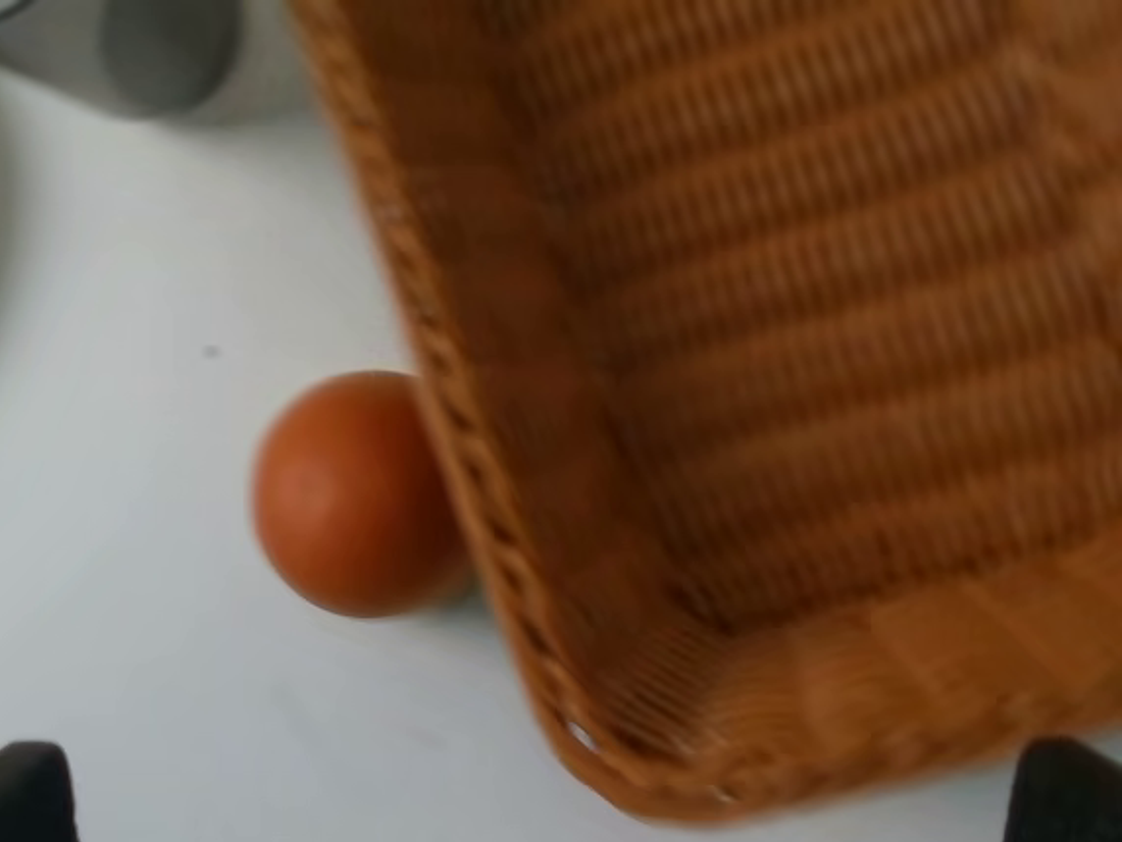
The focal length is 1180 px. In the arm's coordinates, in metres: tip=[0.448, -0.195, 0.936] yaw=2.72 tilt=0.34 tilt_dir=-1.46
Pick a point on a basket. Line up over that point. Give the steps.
Basket: at (758, 273)
Spot straight below the gripper: (643, 515)
Offset right in the image: about 0.030 m
Offset up in the image: about 0.066 m
Image right, in the arm's axes = (cos(yaw), sin(yaw)) = (cos(2.72), sin(2.72)) = (-0.912, 0.409)
Image up, in the arm's axes = (-sin(yaw), cos(yaw)) = (-0.409, -0.912)
Move = offset right * image right + offset up * image up = 0.030 * (-0.912, 0.409) + 0.066 * (-0.409, -0.912) = (-0.054, -0.048) m
New position = tip + move = (0.448, -0.195) + (-0.054, -0.048) = (0.394, -0.243) m
Distance to move = sqrt((-0.054)^2 + (-0.048)^2) = 0.072 m
Lined up already (within 0.02 m)? 0.072 >= 0.02, so no
